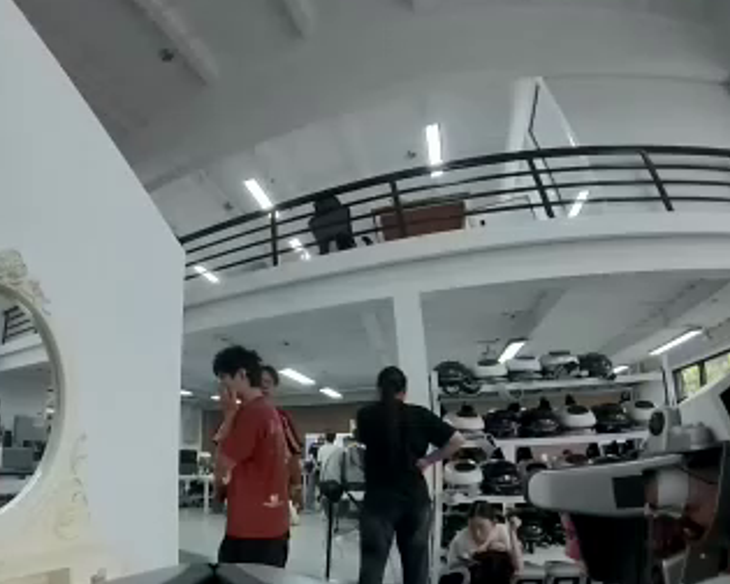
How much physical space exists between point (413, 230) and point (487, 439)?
1919mm

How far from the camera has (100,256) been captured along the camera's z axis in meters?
0.919

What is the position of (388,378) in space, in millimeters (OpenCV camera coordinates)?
(159, 532, 2232)

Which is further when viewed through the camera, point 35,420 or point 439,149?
point 439,149

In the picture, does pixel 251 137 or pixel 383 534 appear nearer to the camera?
pixel 383 534

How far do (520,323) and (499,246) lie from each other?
1715mm

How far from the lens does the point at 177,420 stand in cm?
114.3

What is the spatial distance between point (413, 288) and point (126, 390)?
2471 millimetres

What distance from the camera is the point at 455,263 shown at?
3.125 meters

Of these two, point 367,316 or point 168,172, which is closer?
point 367,316

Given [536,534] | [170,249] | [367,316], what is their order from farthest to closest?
[367,316] → [536,534] → [170,249]

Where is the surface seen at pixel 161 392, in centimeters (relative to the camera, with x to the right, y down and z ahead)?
(-72.4, 34.6, 108.1)

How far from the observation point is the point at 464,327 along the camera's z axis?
443.3 cm

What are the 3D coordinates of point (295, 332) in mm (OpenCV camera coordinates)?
(-730, 424, 3776)

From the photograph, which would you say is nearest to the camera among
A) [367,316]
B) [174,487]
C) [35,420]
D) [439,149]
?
[35,420]

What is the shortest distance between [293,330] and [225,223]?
4.699ft

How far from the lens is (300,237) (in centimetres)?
389.8

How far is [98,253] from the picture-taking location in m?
0.910

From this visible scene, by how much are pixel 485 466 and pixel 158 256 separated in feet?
9.053

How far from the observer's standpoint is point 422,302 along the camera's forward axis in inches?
130.34

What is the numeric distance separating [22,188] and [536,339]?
4796mm

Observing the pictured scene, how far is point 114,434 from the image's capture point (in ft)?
2.601

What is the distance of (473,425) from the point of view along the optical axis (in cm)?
274.9
